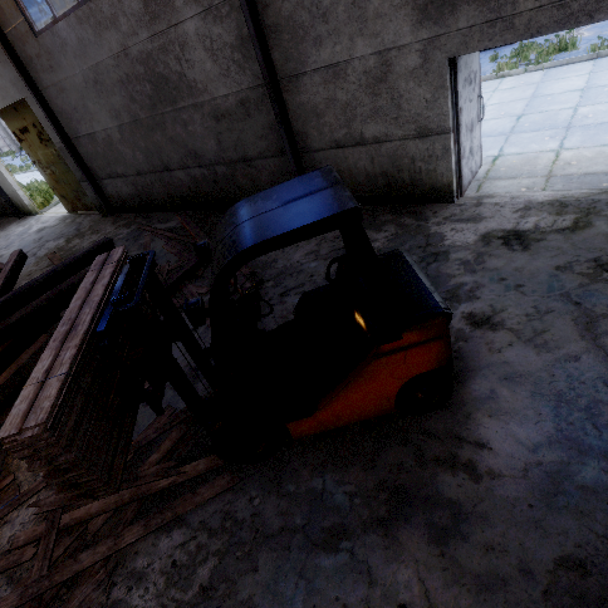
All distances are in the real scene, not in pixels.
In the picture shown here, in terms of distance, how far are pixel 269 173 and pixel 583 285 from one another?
6218mm

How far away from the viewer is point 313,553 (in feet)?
11.1

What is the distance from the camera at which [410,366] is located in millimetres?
3715

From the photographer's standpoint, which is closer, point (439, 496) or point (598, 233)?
point (439, 496)

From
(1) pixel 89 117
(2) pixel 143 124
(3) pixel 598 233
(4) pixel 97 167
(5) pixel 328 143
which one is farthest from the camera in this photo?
(4) pixel 97 167

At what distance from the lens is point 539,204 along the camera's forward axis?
21.5ft

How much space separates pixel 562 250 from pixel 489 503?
367 centimetres

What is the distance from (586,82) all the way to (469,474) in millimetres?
10244

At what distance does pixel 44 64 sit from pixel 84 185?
3711 mm

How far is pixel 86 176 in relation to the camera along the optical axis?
40.6 feet

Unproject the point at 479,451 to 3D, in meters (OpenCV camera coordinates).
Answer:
(1.58, 1.36, 3.74)

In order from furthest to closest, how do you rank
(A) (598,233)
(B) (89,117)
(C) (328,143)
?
(B) (89,117), (C) (328,143), (A) (598,233)

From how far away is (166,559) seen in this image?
12.0 feet

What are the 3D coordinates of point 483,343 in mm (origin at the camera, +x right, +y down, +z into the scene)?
(1996, 469, 4715)

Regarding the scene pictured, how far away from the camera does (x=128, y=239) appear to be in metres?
11.0

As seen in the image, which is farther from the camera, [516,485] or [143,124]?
[143,124]

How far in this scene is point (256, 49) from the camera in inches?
277

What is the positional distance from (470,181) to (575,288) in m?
3.32

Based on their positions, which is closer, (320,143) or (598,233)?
(598,233)

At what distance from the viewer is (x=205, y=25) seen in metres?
7.48

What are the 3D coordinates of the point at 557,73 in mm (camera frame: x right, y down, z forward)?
(6199, -5658, 10953)

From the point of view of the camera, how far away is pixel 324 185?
3.40m

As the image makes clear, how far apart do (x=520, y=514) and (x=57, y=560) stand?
452 centimetres
